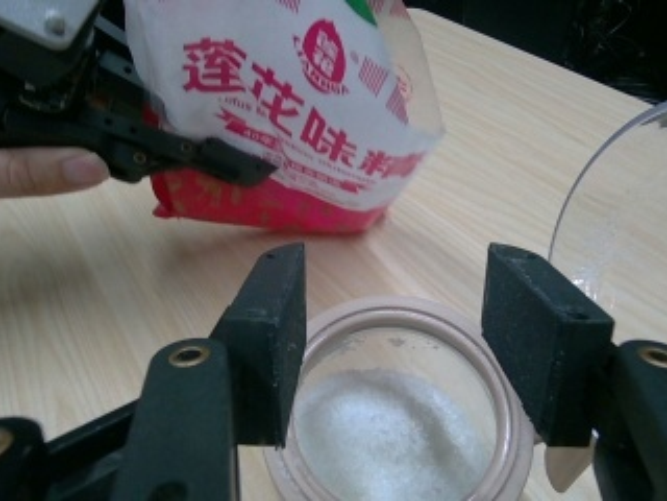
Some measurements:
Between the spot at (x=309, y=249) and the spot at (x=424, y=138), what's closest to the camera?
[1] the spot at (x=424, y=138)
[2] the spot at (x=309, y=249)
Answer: [1]
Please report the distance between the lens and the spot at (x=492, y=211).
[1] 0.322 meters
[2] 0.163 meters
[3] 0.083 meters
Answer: [1]
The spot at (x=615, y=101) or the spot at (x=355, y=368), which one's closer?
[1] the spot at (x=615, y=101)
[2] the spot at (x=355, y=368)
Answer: [2]
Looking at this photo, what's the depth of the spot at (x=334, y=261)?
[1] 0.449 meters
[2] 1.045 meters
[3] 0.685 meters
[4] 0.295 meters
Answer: [4]
